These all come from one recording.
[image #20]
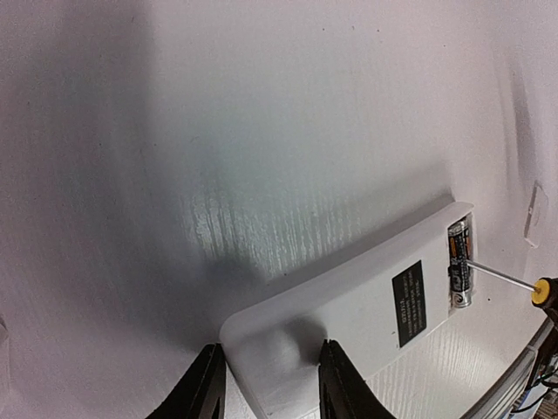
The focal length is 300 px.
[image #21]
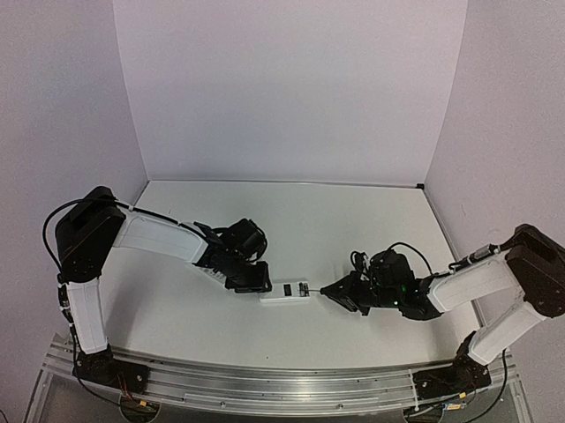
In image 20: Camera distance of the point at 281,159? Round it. 10 cm
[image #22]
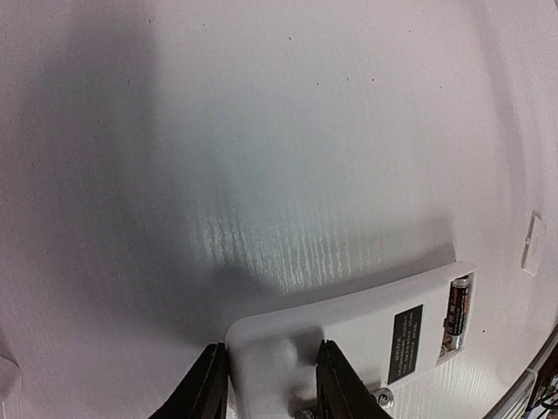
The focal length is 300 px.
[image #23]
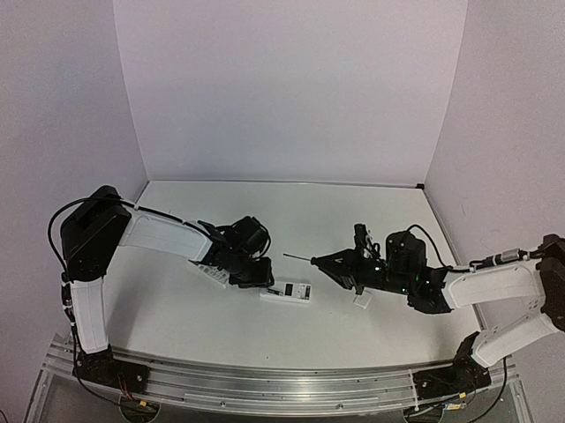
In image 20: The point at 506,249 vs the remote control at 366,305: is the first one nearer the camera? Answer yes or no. no
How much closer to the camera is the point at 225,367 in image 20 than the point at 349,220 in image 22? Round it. 2 cm
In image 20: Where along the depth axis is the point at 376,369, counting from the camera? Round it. 11 cm
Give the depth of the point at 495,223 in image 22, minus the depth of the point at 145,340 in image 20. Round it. 7 cm
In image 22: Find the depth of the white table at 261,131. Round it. 10 cm
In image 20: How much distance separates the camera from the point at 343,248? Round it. 11 cm
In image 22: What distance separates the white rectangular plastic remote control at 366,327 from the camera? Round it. 10 cm
